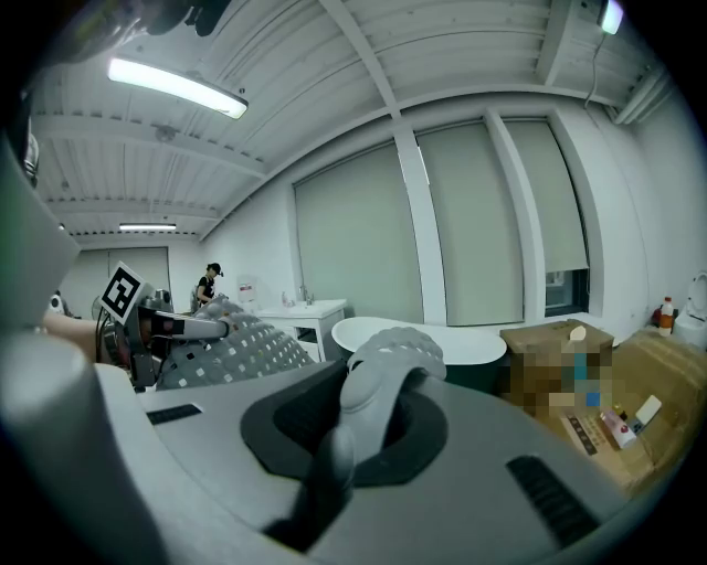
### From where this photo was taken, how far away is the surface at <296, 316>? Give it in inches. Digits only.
59.8

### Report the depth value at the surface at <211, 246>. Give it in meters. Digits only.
3.498

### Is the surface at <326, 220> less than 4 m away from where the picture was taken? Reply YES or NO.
YES

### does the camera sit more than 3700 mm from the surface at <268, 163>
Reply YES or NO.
NO

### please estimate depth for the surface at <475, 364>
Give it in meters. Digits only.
0.742

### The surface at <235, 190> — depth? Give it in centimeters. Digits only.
237.3

